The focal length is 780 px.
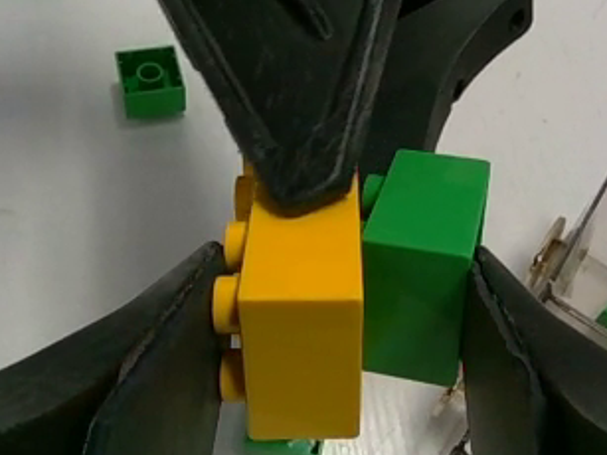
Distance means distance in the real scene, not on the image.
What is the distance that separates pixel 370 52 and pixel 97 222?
0.897 ft

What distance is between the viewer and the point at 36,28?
0.450 metres

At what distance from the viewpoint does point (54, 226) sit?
1.263ft

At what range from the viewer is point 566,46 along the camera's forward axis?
19.13 inches

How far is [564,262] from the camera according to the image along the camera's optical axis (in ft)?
1.063

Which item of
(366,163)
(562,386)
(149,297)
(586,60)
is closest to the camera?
(562,386)

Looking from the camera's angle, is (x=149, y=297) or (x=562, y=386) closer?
(x=562, y=386)

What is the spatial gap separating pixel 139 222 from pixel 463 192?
27.4 centimetres

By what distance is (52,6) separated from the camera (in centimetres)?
46.0

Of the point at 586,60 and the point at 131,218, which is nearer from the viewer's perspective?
the point at 131,218

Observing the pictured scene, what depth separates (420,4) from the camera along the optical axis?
0.703 feet

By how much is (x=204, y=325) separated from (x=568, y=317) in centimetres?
23.1

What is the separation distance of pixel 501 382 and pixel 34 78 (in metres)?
0.388

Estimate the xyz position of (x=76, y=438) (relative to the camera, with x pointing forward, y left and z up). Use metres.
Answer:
(0.074, 0.020, -0.019)

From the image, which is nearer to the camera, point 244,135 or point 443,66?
point 244,135

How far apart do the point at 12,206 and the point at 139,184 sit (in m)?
0.060

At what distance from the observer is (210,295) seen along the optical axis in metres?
0.125

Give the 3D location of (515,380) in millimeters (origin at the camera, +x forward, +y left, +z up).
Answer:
(88, -24, -18)

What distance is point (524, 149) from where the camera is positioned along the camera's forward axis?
17.22 inches

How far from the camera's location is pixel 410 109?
0.196 m

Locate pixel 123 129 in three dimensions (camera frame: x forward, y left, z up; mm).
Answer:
(419, 94, 52)

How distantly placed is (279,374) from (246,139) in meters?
0.041

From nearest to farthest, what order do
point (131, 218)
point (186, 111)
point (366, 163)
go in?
point (366, 163) < point (131, 218) < point (186, 111)
